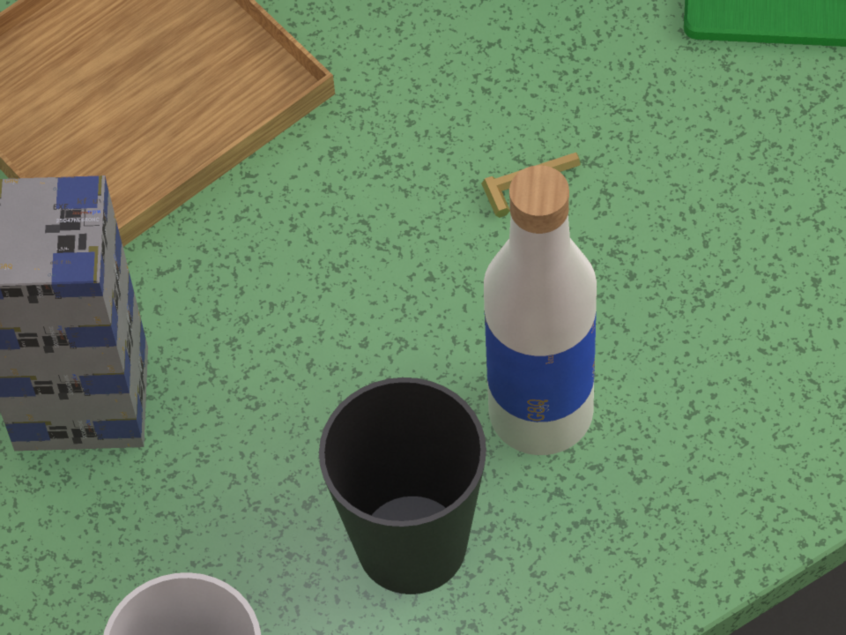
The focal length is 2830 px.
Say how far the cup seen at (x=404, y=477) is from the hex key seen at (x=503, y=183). 0.21 meters
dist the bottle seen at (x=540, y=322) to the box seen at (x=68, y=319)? 0.25 meters
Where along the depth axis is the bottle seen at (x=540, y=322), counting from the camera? 1.48 meters
